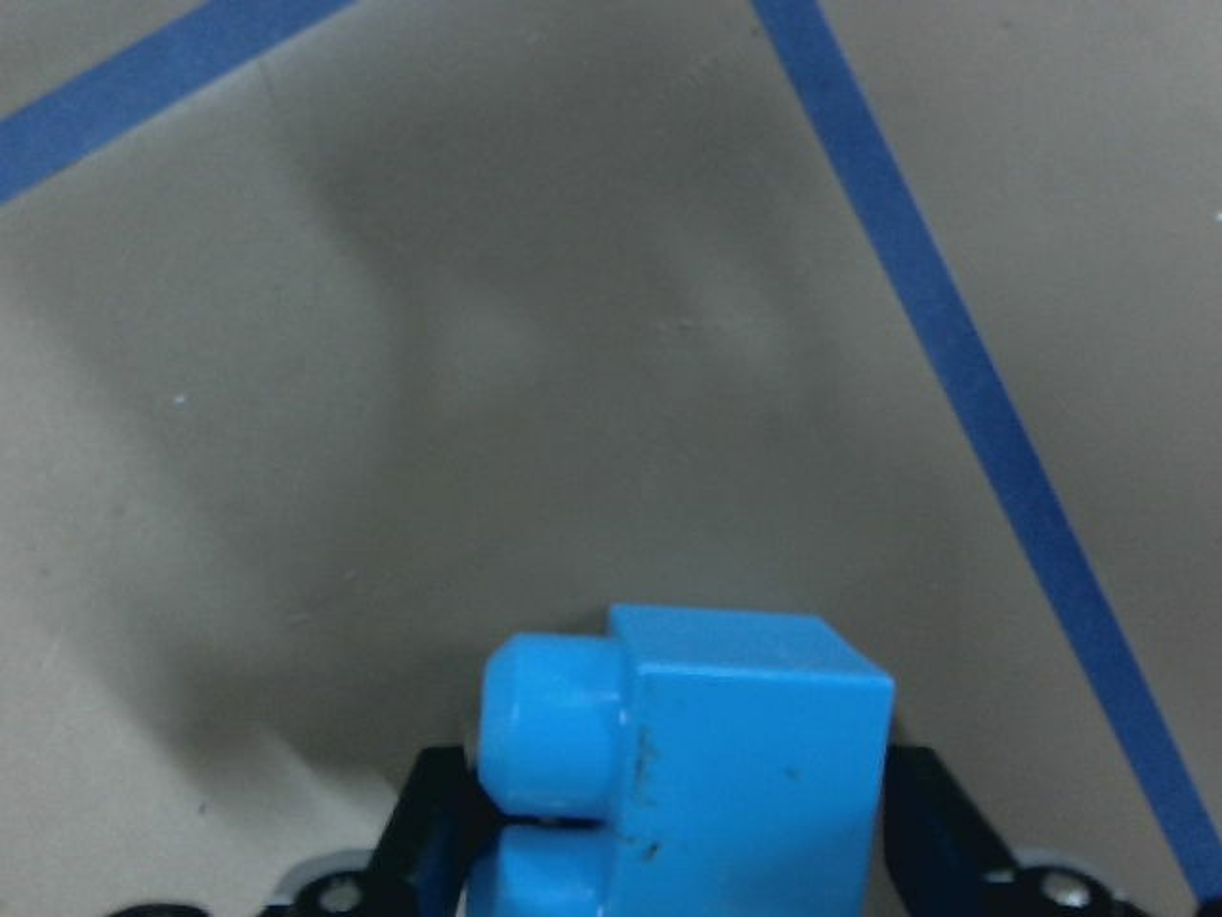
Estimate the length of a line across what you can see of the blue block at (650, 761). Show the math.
Actual size ~ 5.8 cm
Opposite edges: (480, 761), (883, 761)
Size in the image = 883 - 480 = 403 px
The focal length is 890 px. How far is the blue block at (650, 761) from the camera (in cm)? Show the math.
Depth = focal length * actual size / size in the image = 890 * 5.8 / 403 = 12.8 cm
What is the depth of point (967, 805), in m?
0.131
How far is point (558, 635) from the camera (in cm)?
15.1
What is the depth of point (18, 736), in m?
0.140
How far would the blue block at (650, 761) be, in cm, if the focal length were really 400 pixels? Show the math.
Depth = focal length * actual size / size in the image = 400 * 5.8 / 403 = 5.8 cm
